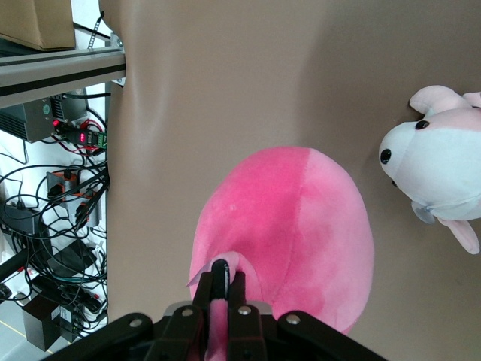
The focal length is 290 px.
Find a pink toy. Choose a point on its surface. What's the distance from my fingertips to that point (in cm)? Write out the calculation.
Where the fingertips would meet: pixel (223, 287), depth ≈ 16.4 cm
Pink toy: pixel (284, 218), depth ≈ 16.1 cm
Forward = object depth - fingertip depth = 16.1 - 16.4 = -0.3 cm
Right of the fingertips ≈ 3.4 cm
Down from the fingertips ≈ -3.9 cm
Straight-line distance = √(forward² + right² + down²) = √((-0.3)² + 3.4² + (-3.9)²) = 5.2 cm
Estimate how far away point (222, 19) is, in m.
0.41
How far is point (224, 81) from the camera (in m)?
0.44
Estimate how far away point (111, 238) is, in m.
0.73
